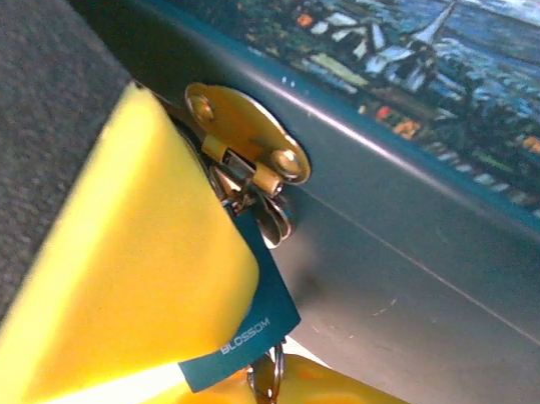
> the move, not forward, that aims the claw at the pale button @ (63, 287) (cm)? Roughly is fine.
not in this picture
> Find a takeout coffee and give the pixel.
not in the image
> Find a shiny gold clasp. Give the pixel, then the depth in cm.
(243, 135), 7 cm
